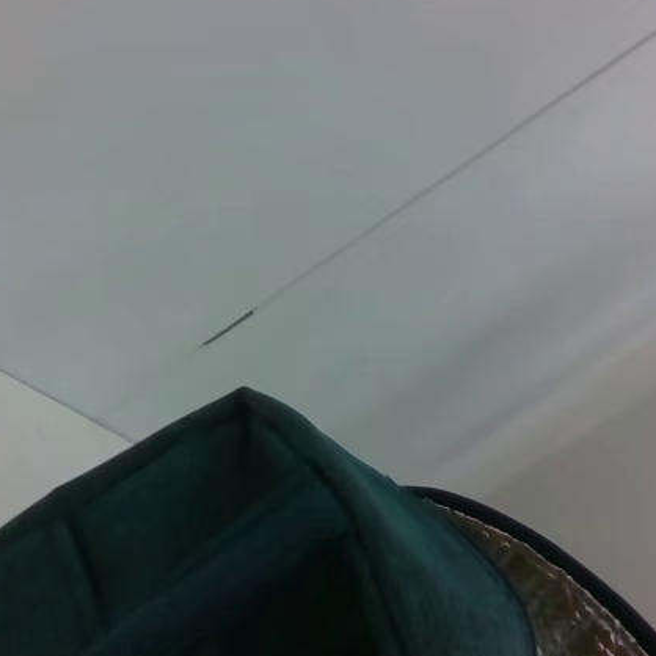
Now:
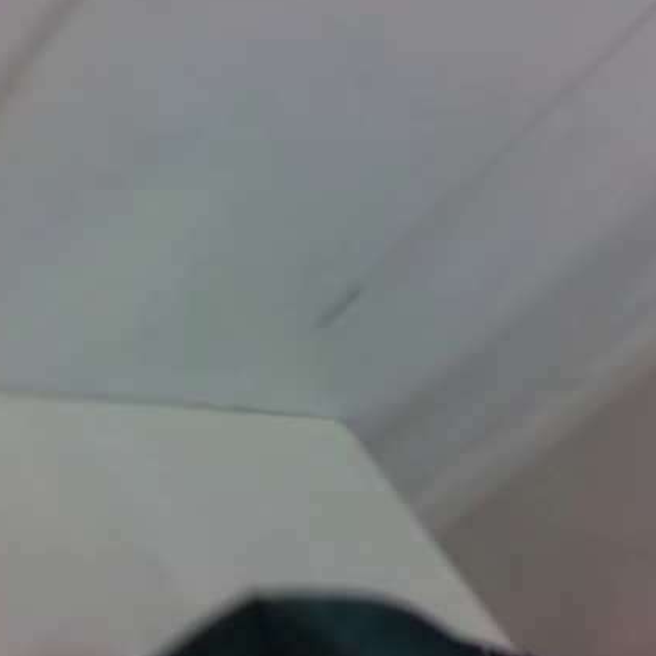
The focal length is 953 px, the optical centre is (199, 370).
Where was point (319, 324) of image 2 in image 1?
[206, 341]
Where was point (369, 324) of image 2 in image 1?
[248, 360]
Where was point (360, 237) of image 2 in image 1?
[270, 246]
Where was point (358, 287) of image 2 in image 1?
[251, 310]
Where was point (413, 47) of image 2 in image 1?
[374, 37]
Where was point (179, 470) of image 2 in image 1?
[47, 451]
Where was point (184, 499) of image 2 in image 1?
[51, 478]
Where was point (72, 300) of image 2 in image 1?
out of view
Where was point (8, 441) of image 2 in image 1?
out of view
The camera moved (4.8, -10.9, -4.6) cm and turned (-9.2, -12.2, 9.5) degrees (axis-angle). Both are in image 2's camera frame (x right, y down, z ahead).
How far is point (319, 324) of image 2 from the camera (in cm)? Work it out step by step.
Same point in image 1: (206, 341)
Lens distortion: small
With the camera's turn undone = (206, 341) rotated by (9.2, 12.2, -9.5) degrees = (396, 165)
Disparity in y = 165 - 324 = -159 px
Pixels from centre = 165 - 370 = -205 px
Depth = (focal length * move down - pixels from centre * move ahead) / disparity = (953 * (-10.9) - (-205) * (-4.6)) / (-159) = (-10387.7 - 943) / (-159) = -11330.7 / (-159) = 71.3 cm
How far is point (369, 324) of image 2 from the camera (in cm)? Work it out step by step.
Same point in image 1: (248, 360)
Lens distortion: small
With the camera's turn undone = (248, 360) rotated by (9.2, 12.2, -9.5) degrees = (443, 177)
Disparity in y = 177 - 324 = -147 px
Pixels from centre = 177 - 370 = -193 px
Depth = (focal length * move down - pixels from centre * move ahead) / disparity = (953 * (-10.9) - (-193) * (-4.6)) / (-147) = (-10387.7 - 887.8) / (-147) = -11275.5 / (-147) = 76.7 cm
